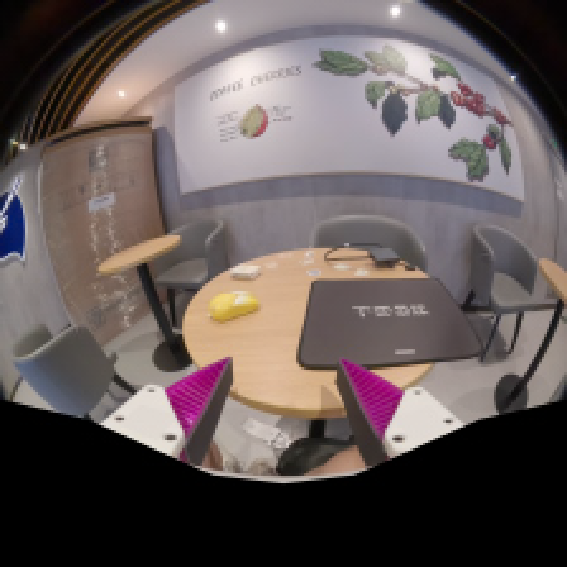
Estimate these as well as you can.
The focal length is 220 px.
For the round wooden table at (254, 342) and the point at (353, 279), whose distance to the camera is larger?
The point at (353, 279) is the more distant one.

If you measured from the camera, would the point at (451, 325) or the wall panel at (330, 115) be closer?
The point at (451, 325), by the look of it.

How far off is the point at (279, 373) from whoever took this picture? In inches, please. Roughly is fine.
11 inches from the camera.

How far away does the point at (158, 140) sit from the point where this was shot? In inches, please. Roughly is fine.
The point at (158, 140) sits about 61 inches away.

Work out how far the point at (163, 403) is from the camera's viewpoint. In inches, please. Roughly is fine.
Its depth is about 3 inches.

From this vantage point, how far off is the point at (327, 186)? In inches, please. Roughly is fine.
Maybe 54 inches.

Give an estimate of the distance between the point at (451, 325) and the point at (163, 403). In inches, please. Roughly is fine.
It comes to 16 inches.

